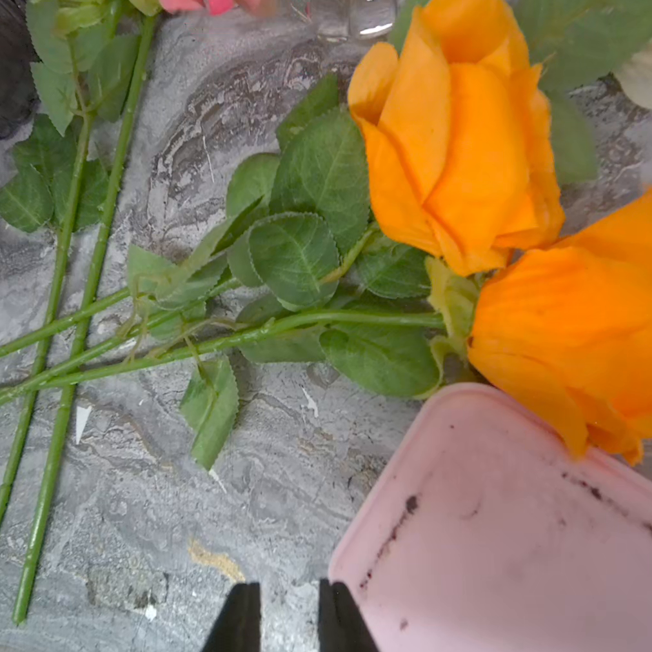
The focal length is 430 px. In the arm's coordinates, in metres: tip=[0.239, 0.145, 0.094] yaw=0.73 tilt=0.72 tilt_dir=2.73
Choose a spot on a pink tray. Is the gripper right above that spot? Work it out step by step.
Pink tray: pixel (637, 612)
Where the gripper would land: (295, 604)
Offset right in the image ≈ 0.081 m
Offset up in the image ≈ -0.010 m
Image right, in the arm's axes = (cos(yaw), sin(yaw)) = (cos(0.73), sin(0.73)) = (0.745, 0.667)
Image up, in the arm's axes = (-sin(yaw), cos(yaw)) = (-0.667, 0.745)
Move = offset right · image right + offset up · image up = 0.081 · (0.745, 0.667) + (-0.010) · (-0.667, 0.745) = (0.067, 0.047) m
Goal = tip + move = (0.239, 0.145) + (0.067, 0.047) = (0.306, 0.192) m
Length of the move = √(0.067² + 0.047²) = 0.082 m
Lined up (within 0.02 m)? 0.082 ≥ 0.02, so no
